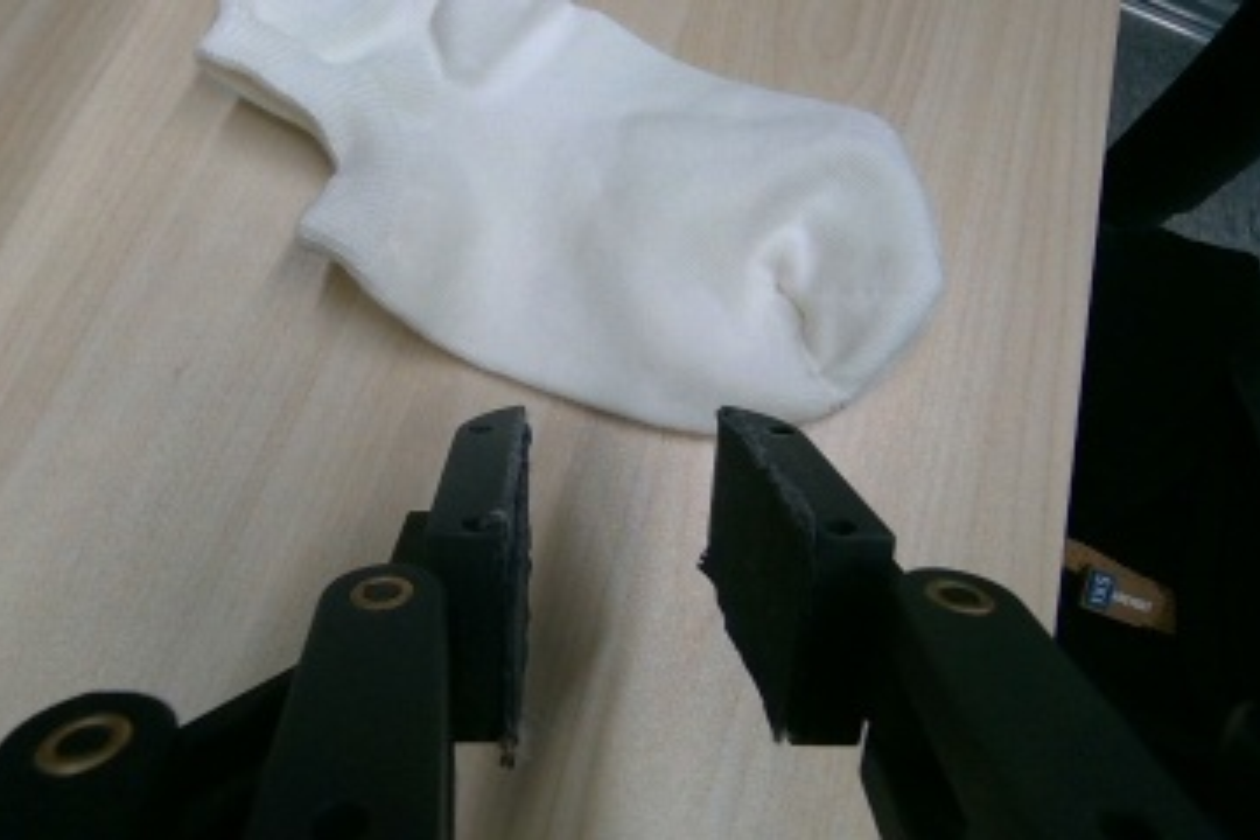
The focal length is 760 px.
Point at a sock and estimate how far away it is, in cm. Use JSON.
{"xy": [635, 225], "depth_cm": 15.5}
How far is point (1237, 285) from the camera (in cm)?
28.9
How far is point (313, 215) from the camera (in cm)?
13.5
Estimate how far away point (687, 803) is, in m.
0.128
